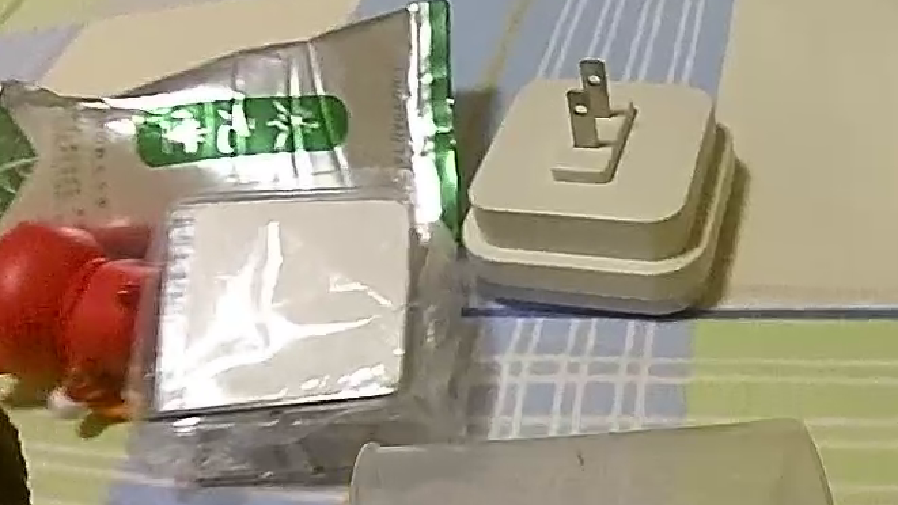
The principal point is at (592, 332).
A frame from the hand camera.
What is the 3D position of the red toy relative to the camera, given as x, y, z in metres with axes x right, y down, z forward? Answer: -0.145, -0.013, 0.243
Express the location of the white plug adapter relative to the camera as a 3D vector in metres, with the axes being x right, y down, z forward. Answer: -0.001, -0.035, 0.243
